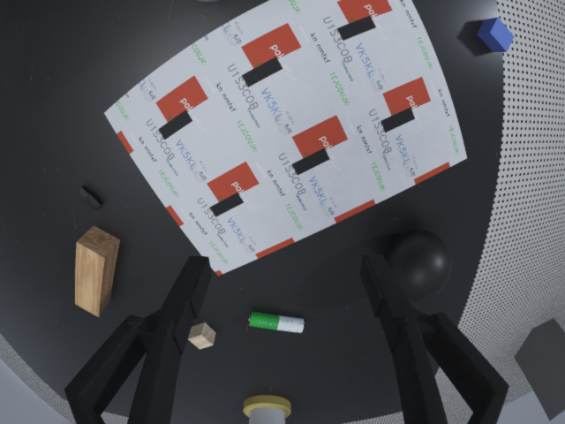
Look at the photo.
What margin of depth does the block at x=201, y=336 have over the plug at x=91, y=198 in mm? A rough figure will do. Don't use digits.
Sixty-nine millimetres
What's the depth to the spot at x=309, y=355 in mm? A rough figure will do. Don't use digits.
Three hundred seventy millimetres
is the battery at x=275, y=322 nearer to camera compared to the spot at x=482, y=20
No
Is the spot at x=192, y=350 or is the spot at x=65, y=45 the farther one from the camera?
The spot at x=192, y=350
